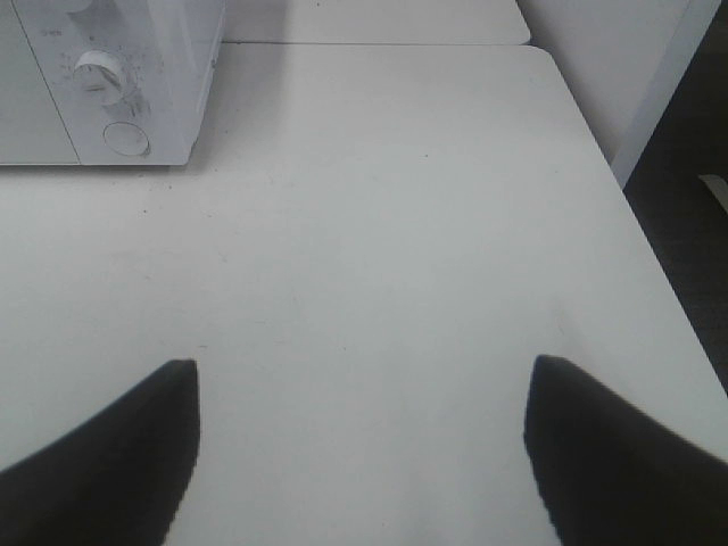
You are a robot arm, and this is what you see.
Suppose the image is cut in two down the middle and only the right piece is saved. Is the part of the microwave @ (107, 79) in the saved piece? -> no
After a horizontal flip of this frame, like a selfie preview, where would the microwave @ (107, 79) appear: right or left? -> right
